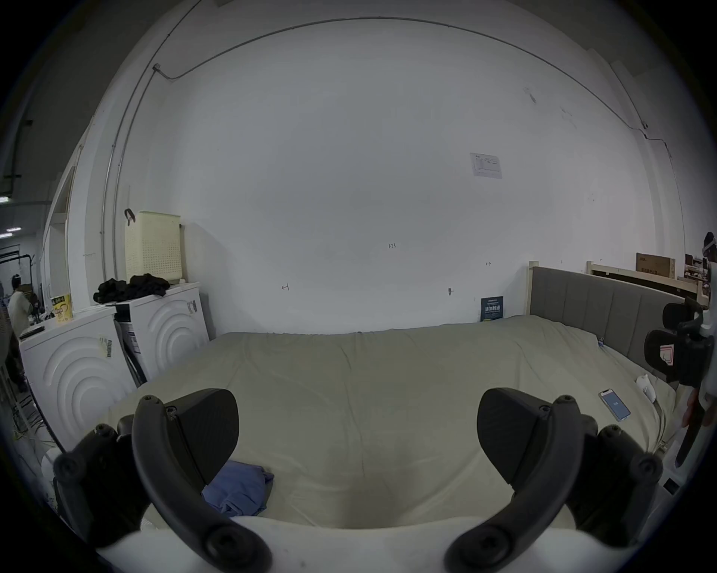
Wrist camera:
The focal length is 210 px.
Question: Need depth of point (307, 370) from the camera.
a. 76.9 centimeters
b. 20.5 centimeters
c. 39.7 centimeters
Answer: a. 76.9 centimeters

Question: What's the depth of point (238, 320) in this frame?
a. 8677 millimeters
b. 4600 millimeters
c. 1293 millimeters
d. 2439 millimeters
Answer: c. 1293 millimeters

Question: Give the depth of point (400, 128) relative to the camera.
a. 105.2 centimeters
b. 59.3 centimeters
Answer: a. 105.2 centimeters

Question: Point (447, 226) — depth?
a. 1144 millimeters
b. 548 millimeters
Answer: a. 1144 millimeters

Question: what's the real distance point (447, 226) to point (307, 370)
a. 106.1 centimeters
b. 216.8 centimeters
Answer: a. 106.1 centimeters

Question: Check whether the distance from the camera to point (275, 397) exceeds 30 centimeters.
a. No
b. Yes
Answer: b. Yes

